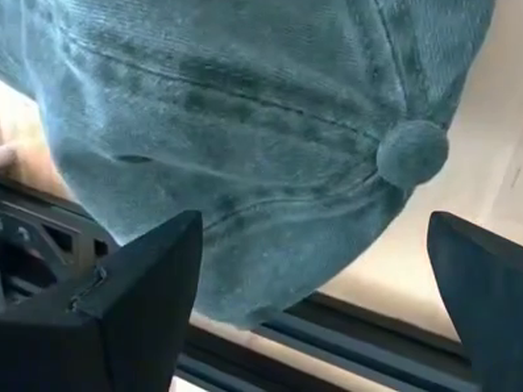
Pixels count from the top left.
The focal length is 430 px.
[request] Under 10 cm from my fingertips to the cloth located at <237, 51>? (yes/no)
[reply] Yes.
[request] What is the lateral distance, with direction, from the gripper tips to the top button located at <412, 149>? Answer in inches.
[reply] Right by 0.8 in.
